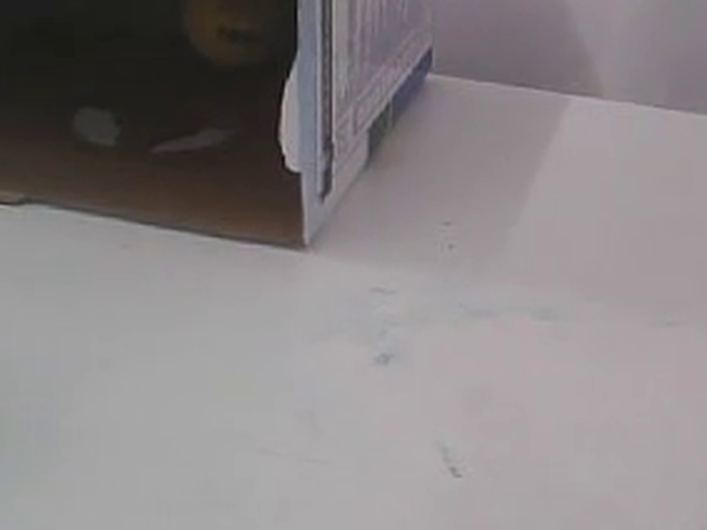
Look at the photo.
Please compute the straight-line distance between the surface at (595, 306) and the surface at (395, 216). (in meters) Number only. 0.118
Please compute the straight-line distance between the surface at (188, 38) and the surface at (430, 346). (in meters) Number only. 0.312
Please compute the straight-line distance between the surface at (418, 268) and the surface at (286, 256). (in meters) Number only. 0.060
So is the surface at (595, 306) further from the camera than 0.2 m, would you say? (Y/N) Y
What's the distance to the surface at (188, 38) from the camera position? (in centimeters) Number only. 73.7
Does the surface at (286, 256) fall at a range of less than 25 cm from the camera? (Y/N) N
